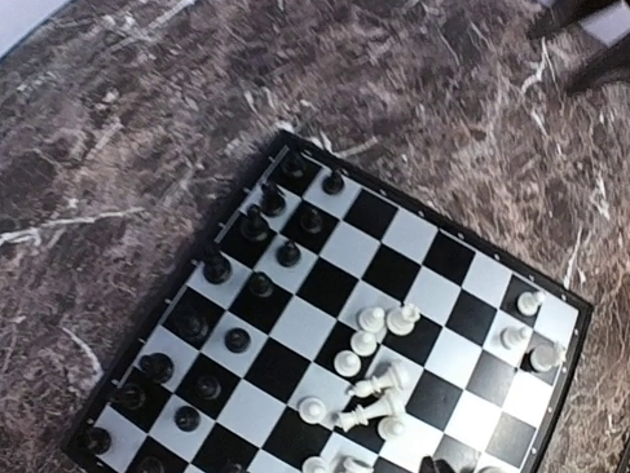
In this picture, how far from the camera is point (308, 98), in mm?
373 mm
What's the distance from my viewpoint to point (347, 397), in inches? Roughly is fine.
10 in
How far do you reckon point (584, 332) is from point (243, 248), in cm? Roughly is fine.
26 cm
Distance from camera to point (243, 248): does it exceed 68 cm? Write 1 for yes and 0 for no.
0
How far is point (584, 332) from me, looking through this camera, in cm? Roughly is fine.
29 cm
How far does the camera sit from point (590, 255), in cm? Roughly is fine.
33 cm
